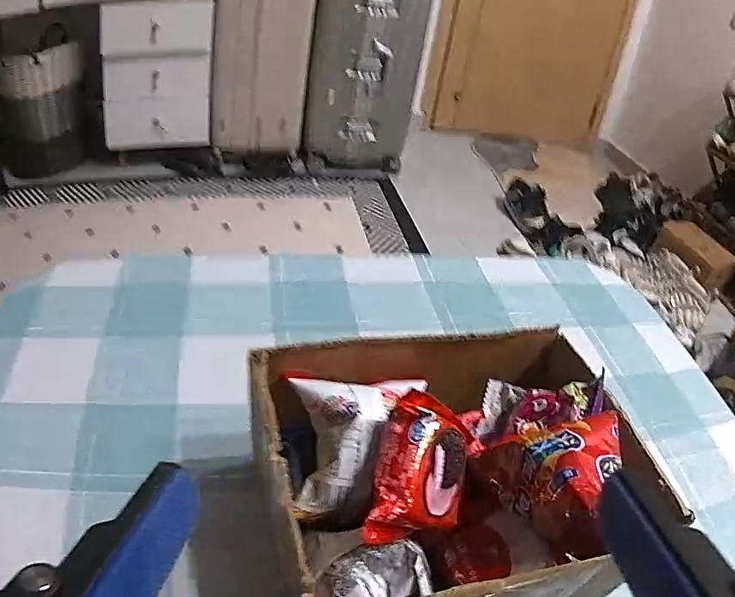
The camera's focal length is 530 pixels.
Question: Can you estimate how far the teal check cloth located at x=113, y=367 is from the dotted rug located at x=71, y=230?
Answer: 133.9 cm

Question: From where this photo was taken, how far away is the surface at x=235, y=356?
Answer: 48.2 cm

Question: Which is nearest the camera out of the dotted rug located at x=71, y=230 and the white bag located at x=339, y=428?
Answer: the white bag

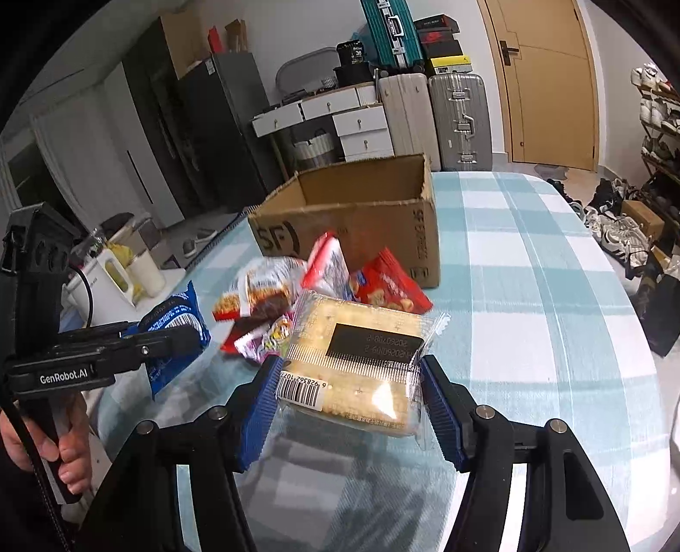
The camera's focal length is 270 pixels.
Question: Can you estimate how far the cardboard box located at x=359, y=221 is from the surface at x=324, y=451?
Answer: 22.0 cm

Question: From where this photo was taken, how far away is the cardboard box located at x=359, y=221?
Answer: 27.0 cm

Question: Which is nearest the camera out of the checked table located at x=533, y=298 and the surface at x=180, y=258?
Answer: the checked table located at x=533, y=298

